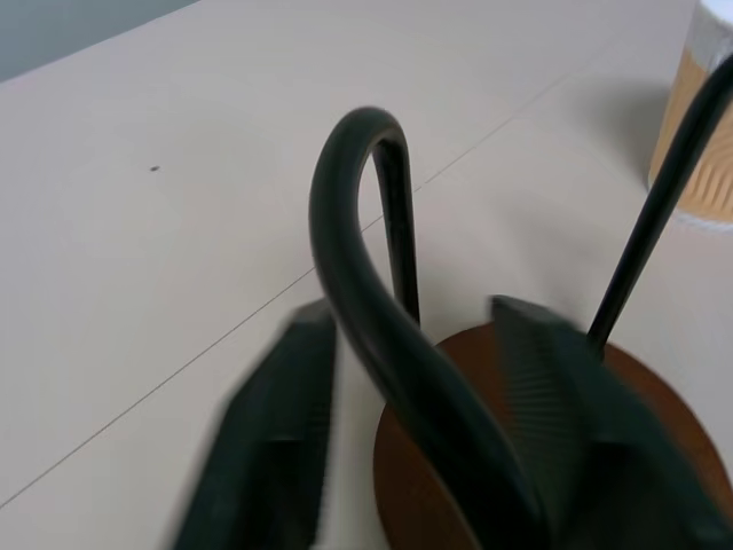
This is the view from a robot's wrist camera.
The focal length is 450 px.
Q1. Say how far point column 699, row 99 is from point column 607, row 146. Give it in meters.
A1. 0.134 meters

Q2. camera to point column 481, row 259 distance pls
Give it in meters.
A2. 0.213 meters

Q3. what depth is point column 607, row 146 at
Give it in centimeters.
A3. 25.2 centimeters

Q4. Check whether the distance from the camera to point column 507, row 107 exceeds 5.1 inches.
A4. yes

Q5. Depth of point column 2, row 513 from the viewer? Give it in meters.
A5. 0.178 meters

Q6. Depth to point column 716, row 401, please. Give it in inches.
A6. 6.1 inches

